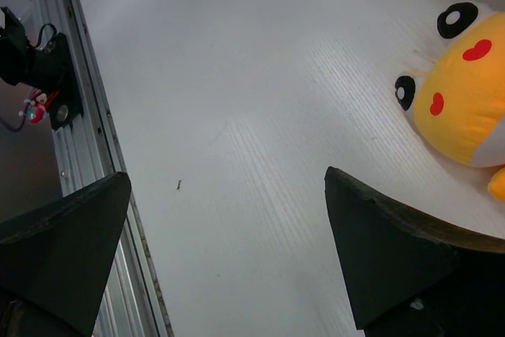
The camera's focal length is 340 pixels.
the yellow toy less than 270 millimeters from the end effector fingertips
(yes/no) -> Yes
